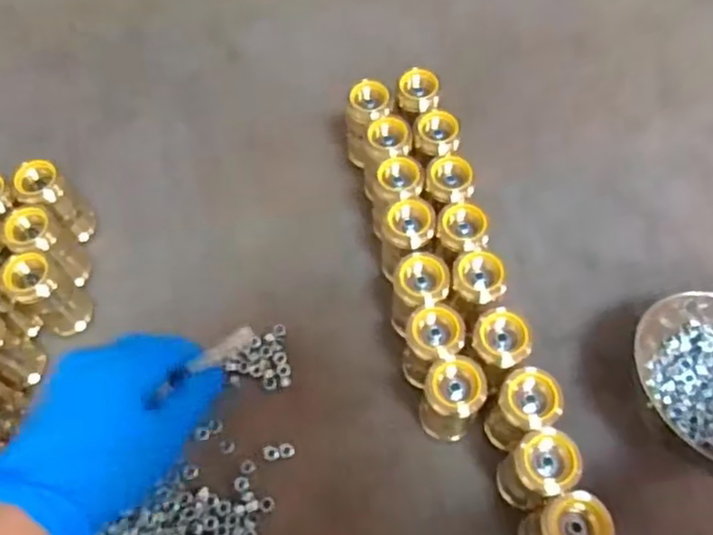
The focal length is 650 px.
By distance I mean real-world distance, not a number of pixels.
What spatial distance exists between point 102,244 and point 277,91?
169 millimetres

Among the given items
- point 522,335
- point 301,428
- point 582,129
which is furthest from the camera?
point 582,129

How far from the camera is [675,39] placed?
48.7 centimetres

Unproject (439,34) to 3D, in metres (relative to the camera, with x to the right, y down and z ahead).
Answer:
(0.063, -0.178, 0.498)

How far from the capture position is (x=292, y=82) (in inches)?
19.48

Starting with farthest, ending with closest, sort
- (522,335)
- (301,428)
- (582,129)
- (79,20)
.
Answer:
(79,20)
(582,129)
(301,428)
(522,335)

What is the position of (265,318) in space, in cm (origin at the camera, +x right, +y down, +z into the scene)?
(-5.8, 3.3, 41.3)

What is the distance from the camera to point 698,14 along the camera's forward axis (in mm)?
497

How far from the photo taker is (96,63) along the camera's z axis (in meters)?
0.496

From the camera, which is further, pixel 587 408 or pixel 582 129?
pixel 582 129

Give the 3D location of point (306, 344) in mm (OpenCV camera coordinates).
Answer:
(-31, 48, 406)

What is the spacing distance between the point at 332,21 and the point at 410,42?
2.55 inches

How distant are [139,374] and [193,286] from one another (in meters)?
0.111

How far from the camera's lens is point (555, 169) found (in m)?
0.448

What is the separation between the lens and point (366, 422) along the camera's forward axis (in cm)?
38.2

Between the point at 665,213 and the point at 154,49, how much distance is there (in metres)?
0.387

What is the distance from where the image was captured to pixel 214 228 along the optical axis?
441mm

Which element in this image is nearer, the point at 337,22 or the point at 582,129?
the point at 582,129

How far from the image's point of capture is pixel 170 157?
462 millimetres

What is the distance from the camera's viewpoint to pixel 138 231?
0.445 metres

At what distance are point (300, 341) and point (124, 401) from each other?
0.126 meters

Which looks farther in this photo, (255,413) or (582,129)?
(582,129)

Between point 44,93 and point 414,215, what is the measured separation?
31.0 cm
